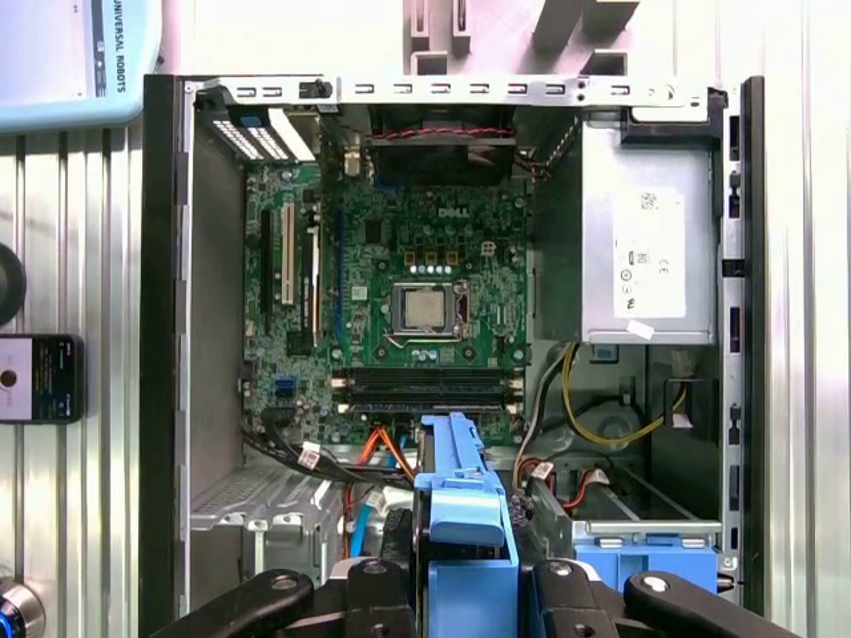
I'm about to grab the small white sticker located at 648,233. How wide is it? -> About 4.2 centimetres, judging by the image.
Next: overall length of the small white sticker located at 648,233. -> About 7.6 centimetres, I think.
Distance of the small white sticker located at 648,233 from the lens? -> The camera is 31.2 centimetres from the small white sticker located at 648,233.
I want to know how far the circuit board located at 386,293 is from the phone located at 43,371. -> 31.1 centimetres or so.
